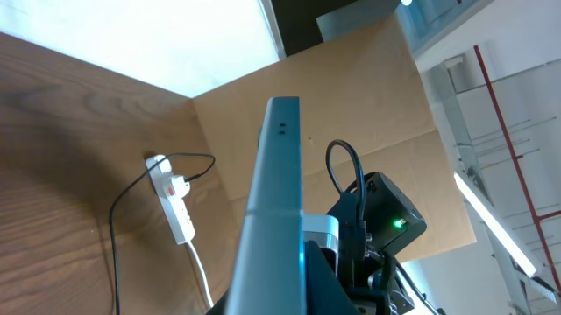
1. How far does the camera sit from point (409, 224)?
Its depth is about 25.2 cm.
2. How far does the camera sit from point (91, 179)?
Its depth is about 46.3 cm.
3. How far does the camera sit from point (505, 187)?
Its depth is about 303.1 cm.
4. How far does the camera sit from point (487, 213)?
Its depth is about 290.1 cm.
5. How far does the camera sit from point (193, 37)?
Its depth is about 62.1 cm.
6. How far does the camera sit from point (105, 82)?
Its depth is about 58.8 cm.
